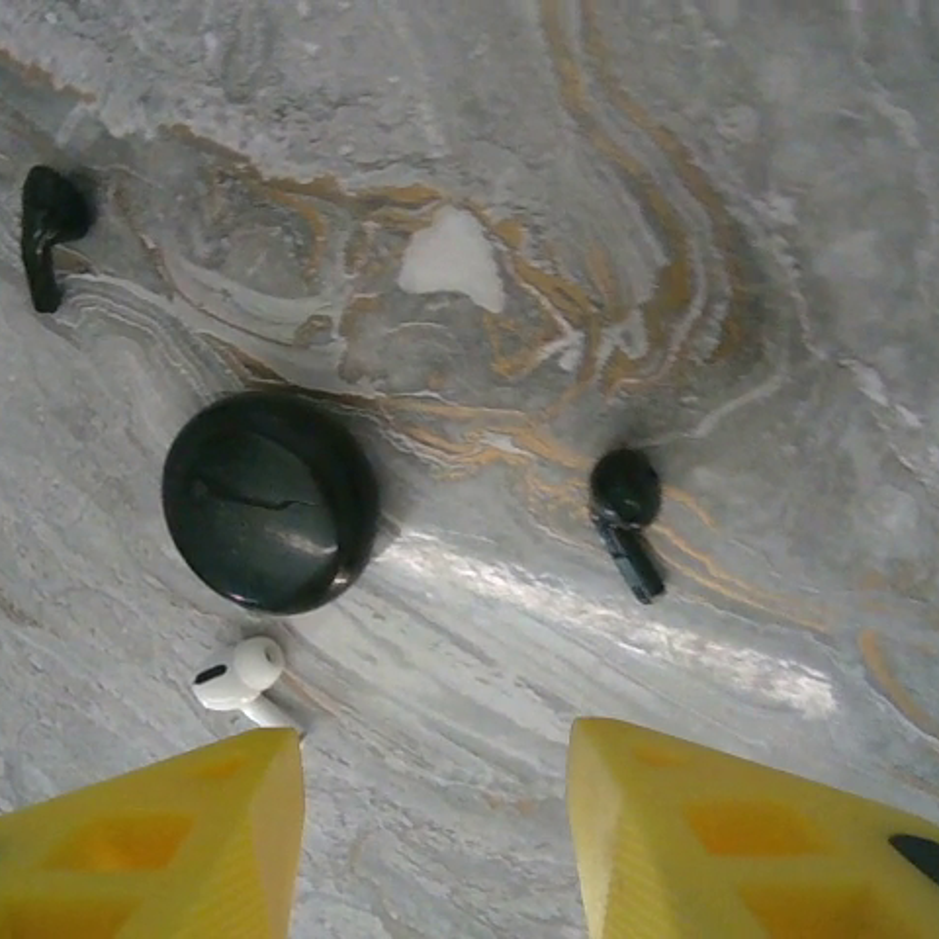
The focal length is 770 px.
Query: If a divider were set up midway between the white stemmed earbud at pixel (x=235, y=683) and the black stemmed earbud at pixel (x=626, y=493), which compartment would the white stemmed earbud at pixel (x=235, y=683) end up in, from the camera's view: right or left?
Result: left
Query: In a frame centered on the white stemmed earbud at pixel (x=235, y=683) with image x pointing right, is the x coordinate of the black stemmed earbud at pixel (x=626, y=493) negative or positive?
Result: positive
